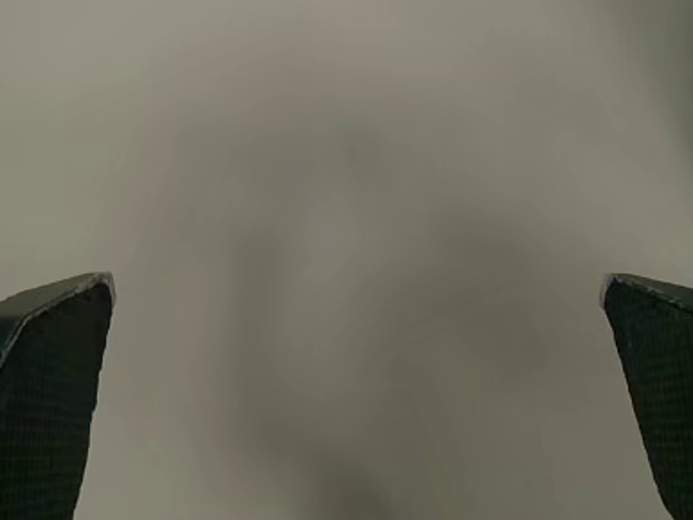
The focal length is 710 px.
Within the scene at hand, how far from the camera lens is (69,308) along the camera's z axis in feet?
0.274

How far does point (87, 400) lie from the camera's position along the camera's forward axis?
8.8 cm

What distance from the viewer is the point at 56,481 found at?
7.6 cm

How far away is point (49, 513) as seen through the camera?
0.244 feet

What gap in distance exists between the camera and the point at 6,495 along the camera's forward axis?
65mm

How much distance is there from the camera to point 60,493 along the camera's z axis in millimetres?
78

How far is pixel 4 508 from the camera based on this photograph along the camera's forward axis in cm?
6.4
